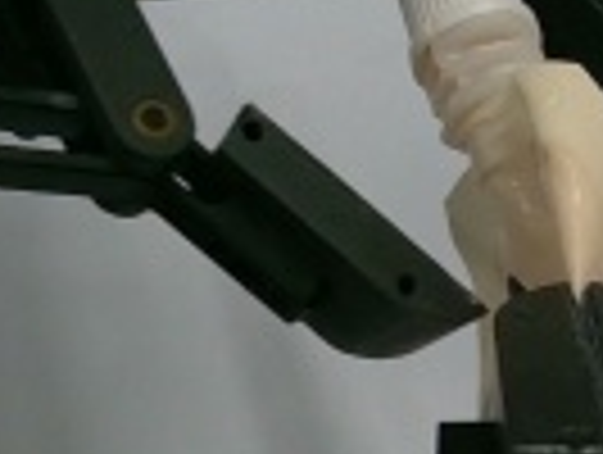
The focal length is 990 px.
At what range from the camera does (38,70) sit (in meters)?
0.139

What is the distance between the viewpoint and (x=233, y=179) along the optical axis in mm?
131

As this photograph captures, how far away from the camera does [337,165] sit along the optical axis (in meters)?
0.335

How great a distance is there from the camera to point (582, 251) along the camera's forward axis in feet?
0.312

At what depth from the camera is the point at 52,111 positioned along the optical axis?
0.432ft

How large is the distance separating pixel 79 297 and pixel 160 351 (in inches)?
1.29

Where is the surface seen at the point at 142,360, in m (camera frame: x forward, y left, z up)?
(0.290, 0.043, -0.038)

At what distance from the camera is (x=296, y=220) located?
13.0 cm

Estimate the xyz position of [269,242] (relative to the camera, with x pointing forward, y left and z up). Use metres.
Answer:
(0.135, 0.004, -0.002)

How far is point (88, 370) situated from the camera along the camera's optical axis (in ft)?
0.949

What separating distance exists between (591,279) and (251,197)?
51mm

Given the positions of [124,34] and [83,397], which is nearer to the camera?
[124,34]

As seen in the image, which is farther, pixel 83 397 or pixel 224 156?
pixel 83 397

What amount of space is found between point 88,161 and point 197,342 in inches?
6.57

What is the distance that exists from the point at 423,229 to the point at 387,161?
3.2cm

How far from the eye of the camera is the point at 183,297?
0.996 ft

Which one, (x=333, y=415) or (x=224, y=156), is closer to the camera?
(x=224, y=156)

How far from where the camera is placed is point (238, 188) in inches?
5.18

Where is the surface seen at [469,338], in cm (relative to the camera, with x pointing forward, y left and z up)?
(28.6, -5.0, -3.3)

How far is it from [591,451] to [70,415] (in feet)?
0.746
